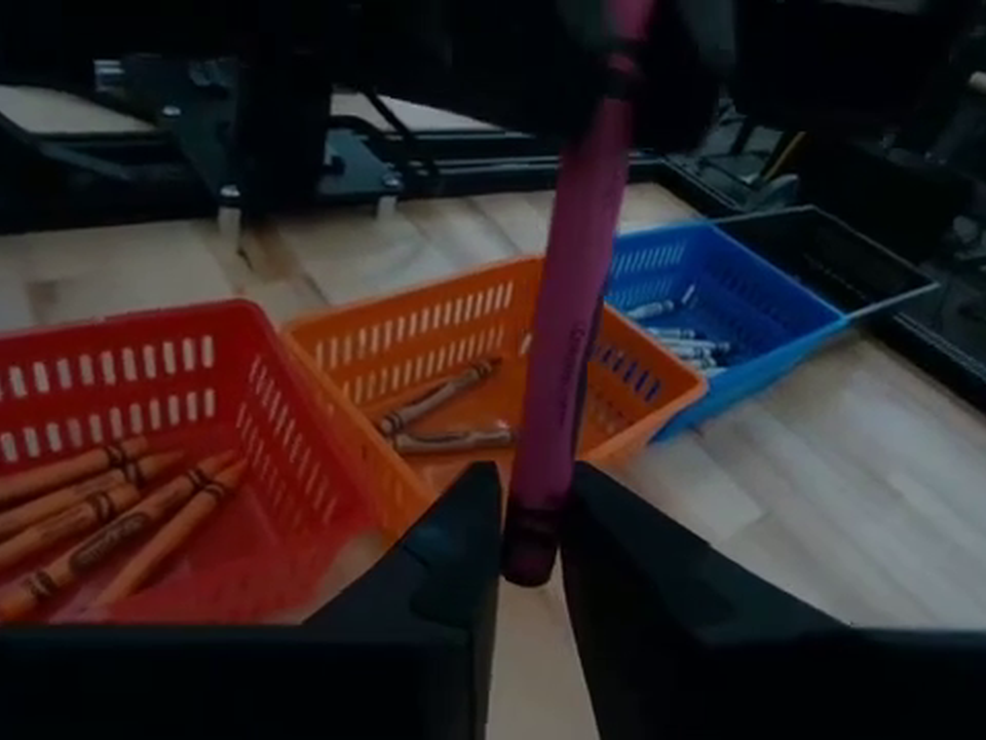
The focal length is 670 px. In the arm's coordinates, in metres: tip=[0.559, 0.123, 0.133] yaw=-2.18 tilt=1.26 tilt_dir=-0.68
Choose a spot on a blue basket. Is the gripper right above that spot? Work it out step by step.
Blue basket: at (724, 290)
Spot straight below the gripper: (528, 485)
Offset right in the image: about 0.186 m
Offset up in the image: about 0.297 m
Image right, in the arm's axes = (cos(yaw), sin(yaw)) = (cos(-2.18), sin(-2.18)) = (-0.572, -0.820)
Image up, in the arm's axes = (-sin(yaw), cos(yaw)) = (0.820, -0.572)
Move = offset right * image right + offset up * image up = 0.186 * (-0.572, -0.820) + 0.297 * (0.820, -0.572) = (0.137, -0.322) m
New position = tip + move = (0.559, 0.123) + (0.137, -0.322) = (0.696, -0.199) m
Length of the move = sqrt(0.137^2 + (-0.322)^2) = 0.350 m
Lined up (within 0.02 m)? 0.350 >= 0.02, so no
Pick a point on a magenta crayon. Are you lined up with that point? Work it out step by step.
Magenta crayon: at (563, 309)
Spot straight below the gripper: (528, 485)
Offset right in the image: about -0.006 m (as if seen from straight overhead; perspective puts the point's pixel right of the landing spot)
Offset up in the image: about -0.002 m
Image right, in the arm's axes = (cos(yaw), sin(yaw)) = (cos(-2.18), sin(-2.18)) = (-0.572, -0.820)
Image up, in the arm's axes = (-sin(yaw), cos(yaw)) = (0.820, -0.572)
Move = offset right * image right + offset up * image up = -0.006 * (-0.572, -0.820) + (-0.002) * (0.820, -0.572) = (0.002, 0.006) m
New position = tip + move = (0.559, 0.123) + (0.002, 0.006) = (0.561, 0.129) m
Length of the move = sqrt(0.002^2 + 0.006^2) = 0.006 m
Lined up (within 0.02 m)? 0.006 < 0.02, so yes
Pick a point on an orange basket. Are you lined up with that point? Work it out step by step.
Orange basket: at (477, 350)
Spot straight below the gripper: (528, 485)
Offset right in the image: about 0.022 m (as if seen from straight overhead; perspective puts the point's pixel left of the landing spot)
Offset up in the image: about 0.199 m
Image right, in the arm's axes = (cos(yaw), sin(yaw)) = (cos(-2.18), sin(-2.18)) = (-0.572, -0.820)
Image up, in the arm's axes = (-sin(yaw), cos(yaw)) = (0.820, -0.572)
Move = offset right * image right + offset up * image up = 0.022 * (-0.572, -0.820) + 0.199 * (0.820, -0.572) = (0.151, -0.132) m
New position = tip + move = (0.559, 0.123) + (0.151, -0.132) = (0.710, -0.009) m
Length of the move = sqrt(0.151^2 + (-0.132)^2) = 0.201 m
Lined up (within 0.02 m)? 0.201 >= 0.02, so no
